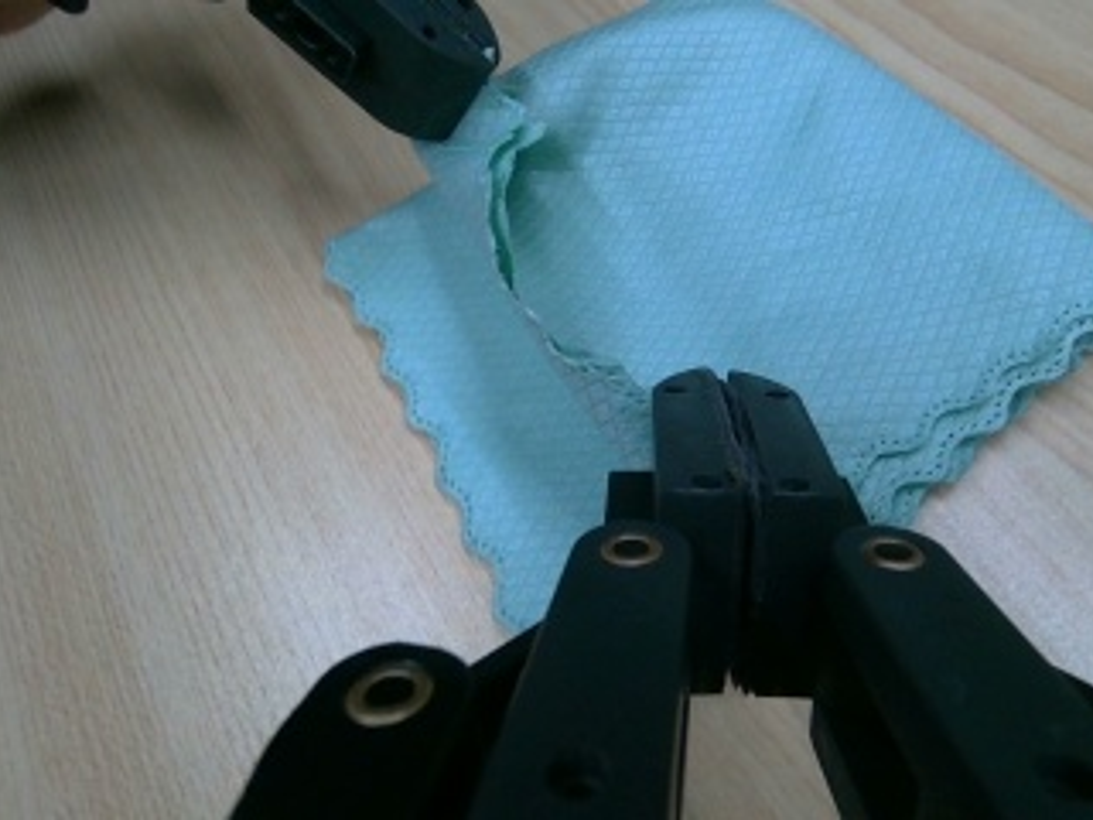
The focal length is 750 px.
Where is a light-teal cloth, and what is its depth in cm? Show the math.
Location: (705, 203)
Edges: (431, 433), (997, 151)
Size in pixels = √((997 − 431)² + (433 − 151)²) = 632 px
True size ≈ 12.4 cm
Distance = focal length × true size ÷ size in pixels = 750 × 12.4 ÷ 632 = 14.7 cm
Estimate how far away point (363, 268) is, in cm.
16.4
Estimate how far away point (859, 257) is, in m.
0.14
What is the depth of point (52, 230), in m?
0.18
